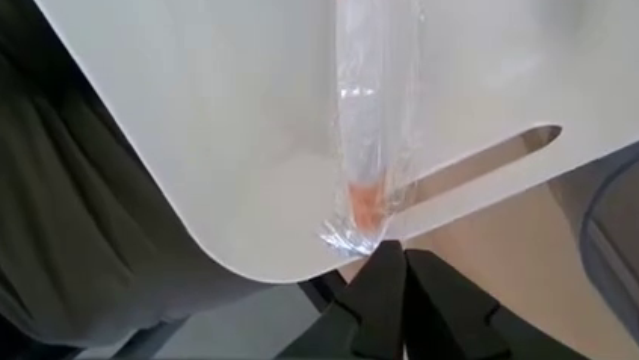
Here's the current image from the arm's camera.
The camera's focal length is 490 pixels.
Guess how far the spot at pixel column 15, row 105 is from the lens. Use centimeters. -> Estimated at 46.5 cm.
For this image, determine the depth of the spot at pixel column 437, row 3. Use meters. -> Estimated at 0.172 m.
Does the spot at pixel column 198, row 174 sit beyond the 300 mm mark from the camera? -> No
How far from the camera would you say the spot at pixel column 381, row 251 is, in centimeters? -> Roughly 9.8 cm from the viewpoint.
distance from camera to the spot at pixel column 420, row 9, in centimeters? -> 17.4 cm, roughly.
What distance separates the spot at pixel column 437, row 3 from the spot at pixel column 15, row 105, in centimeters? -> My estimate is 43.1 cm.
